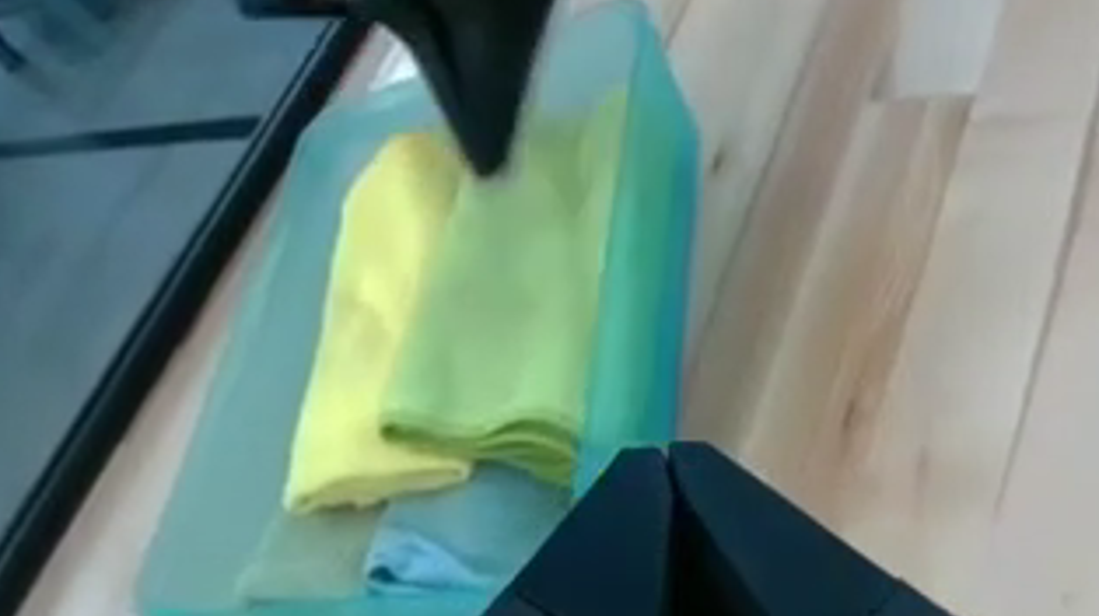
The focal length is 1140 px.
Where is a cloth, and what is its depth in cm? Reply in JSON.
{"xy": [460, 537], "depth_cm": 37.5}
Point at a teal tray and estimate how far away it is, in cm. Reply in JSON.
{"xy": [600, 57], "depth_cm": 44.8}
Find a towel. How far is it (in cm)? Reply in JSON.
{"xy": [351, 467], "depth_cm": 39.3}
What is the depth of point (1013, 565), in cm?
31.9
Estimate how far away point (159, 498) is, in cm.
55.4
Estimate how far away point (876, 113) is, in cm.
44.5
